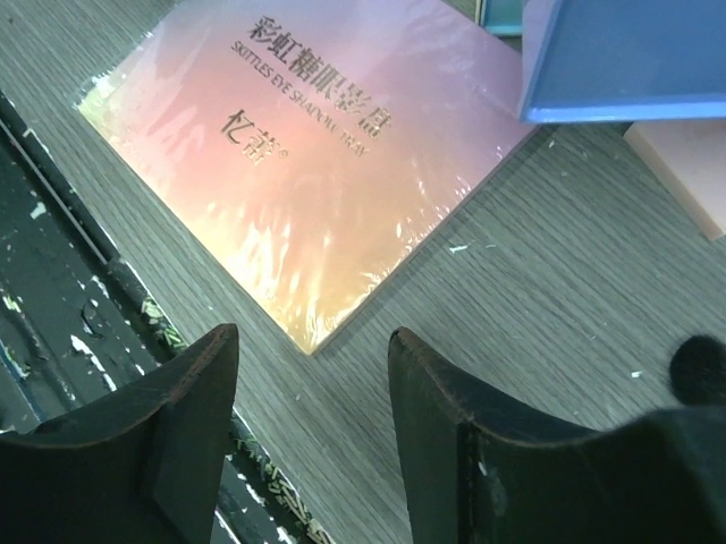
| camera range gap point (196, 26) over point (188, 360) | 12.5 centimeters |
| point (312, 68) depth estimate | 21.8 centimeters |
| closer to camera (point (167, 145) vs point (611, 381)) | point (611, 381) |
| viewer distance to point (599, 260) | 19.6 centimeters |
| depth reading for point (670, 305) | 18.9 centimeters |
